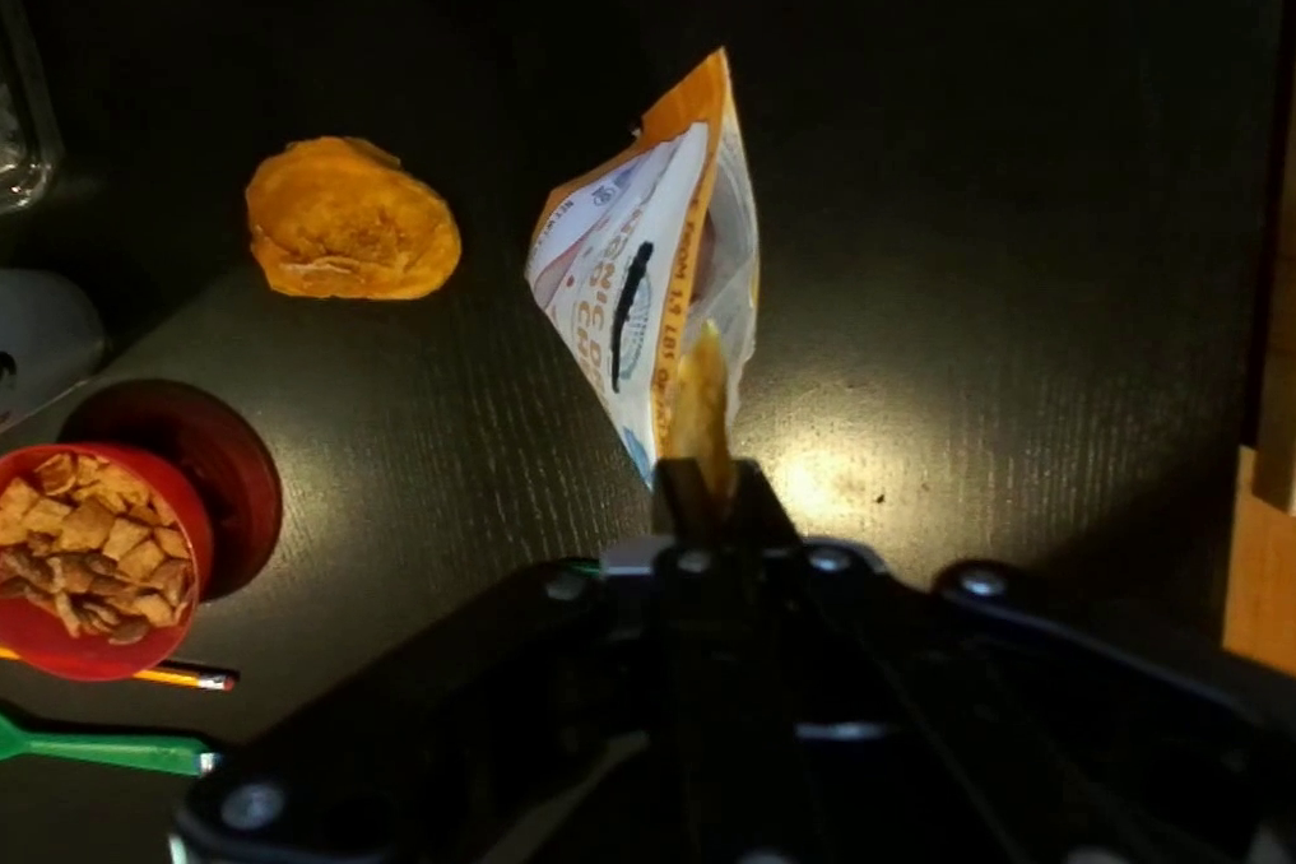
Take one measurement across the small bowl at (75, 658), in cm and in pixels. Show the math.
Real span ≈ 11.7 cm
Edge pixels: (82, 444), (82, 681)
Apparent span = 681 - 444 = 237 px
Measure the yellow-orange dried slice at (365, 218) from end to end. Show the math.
Real span ≈ 9.5 cm
Edge pixels: (249, 218), (451, 218)
Apparent span = 451 - 249 = 202 px
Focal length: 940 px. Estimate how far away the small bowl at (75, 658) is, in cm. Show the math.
Distance from the camera = focal length × real span / apparent span = 940 × 11.7 / 237 = 46.4 cm
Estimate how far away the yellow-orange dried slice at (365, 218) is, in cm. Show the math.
Distance from the camera = focal length × real span / apparent span = 940 × 9.5 / 202 = 44.2 cm
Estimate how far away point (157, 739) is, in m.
0.511
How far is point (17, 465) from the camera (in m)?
0.448
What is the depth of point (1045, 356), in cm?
41.3
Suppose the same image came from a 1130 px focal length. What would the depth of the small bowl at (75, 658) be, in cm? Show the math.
Distance from the camera = focal length × real span / apparent span = 1130 × 11.7 / 237 = 55.8 cm
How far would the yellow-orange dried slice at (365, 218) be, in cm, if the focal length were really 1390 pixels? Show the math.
Distance from the camera = focal length × real span / apparent span = 1390 × 9.5 / 202 = 65.4 cm
